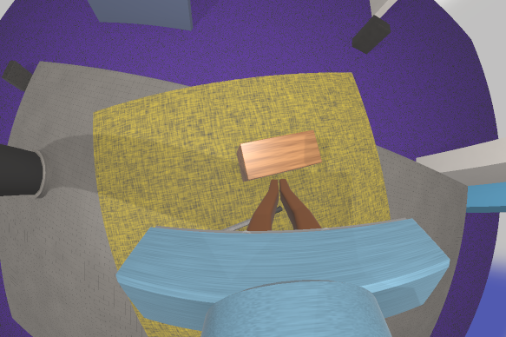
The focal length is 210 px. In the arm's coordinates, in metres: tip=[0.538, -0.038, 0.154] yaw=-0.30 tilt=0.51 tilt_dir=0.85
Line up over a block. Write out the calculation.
Block: pixel (278, 155)
Where the gripper would land: (252, 186)
Offset right in the picture: about 0.022 m
Offset up in the picture: about 0.037 m
Picture right, in the arm's axes = (cos(yaw), sin(yaw)) = (cos(-0.30), sin(-0.30)) = (0.955, -0.296)
Picture up, in the arm's axes = (-sin(yaw), cos(yaw)) = (0.296, 0.955)
Move = offset right * picture right + offset up * picture up = 0.022 * (0.955, -0.296) + 0.037 * (0.296, 0.955) = (0.032, 0.029) m
New position = tip + move = (0.538, -0.038) + (0.032, 0.029) = (0.570, -0.009) m
Distance to move = sqrt(0.032^2 + 0.029^2) = 0.043 m
Lined up to begin with (within 0.02 m)? 0.043 >= 0.02, so no
